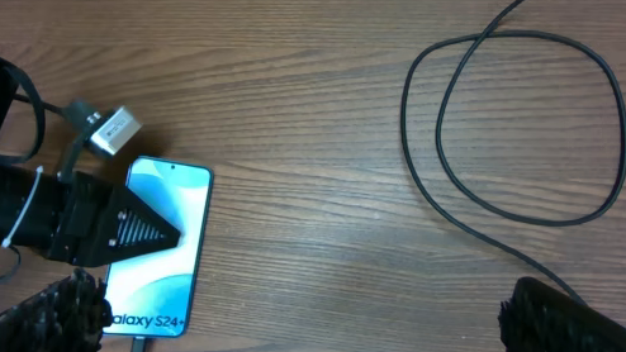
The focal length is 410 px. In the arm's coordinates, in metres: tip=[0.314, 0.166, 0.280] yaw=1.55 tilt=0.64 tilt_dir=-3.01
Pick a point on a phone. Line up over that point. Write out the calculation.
Phone: pixel (151, 280)
Where the gripper would land: (346, 247)
Offset right in the image ≈ -0.177 m
Offset up in the image ≈ -0.033 m
Image right, in the arm's axes = (cos(yaw), sin(yaw)) = (cos(1.55), sin(1.55)) = (0.021, 1.000)
Image up, in the arm's axes = (-sin(yaw), cos(yaw)) = (-1.000, 0.021)
Move = offset right · image right + offset up · image up = -0.177 · (0.021, 1.000) + (-0.033) · (-1.000, 0.021) = (0.029, -0.178) m
New position = tip + move = (0.314, 0.166) + (0.029, -0.178) = (0.343, -0.012) m
Length of the move = √(0.029² + (-0.178)²) = 0.180 m
Lined up to begin with (within 0.02 m)? 0.180 ≥ 0.02, so no
